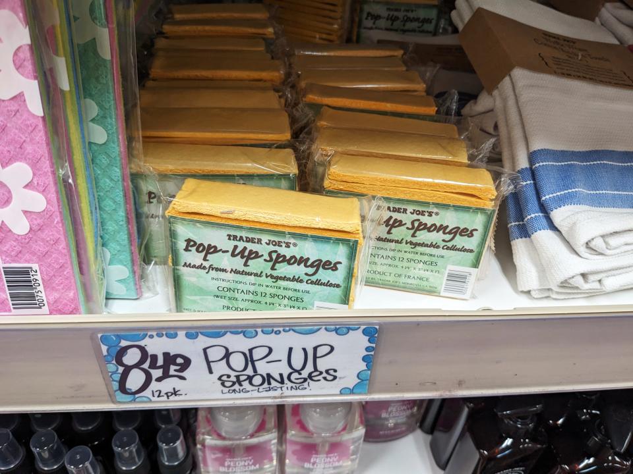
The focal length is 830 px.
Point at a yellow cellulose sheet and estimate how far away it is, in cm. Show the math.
Pixel: (268, 207)
Edge pixels: (176, 196), (359, 218)
Size in the image = √((359 − 176)² + (218 − 196)²) = 184 px
True size ≈ 10.6 cm
Distance = focal length × true size / size in the image = 830 × 10.6 / 184 = 47.8 cm
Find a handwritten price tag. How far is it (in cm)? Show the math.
Pixel: (237, 363)
Edge pixels: (103, 365), (372, 357)
Size in the image = √((372 − 103)² + (365 − 357)²) = 269 px
True size ≈ 15.3 cm
Distance = focal length × true size / size in the image = 830 × 15.3 / 269 = 47.2 cm
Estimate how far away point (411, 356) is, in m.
0.478
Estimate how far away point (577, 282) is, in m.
0.510
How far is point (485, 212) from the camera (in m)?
0.505
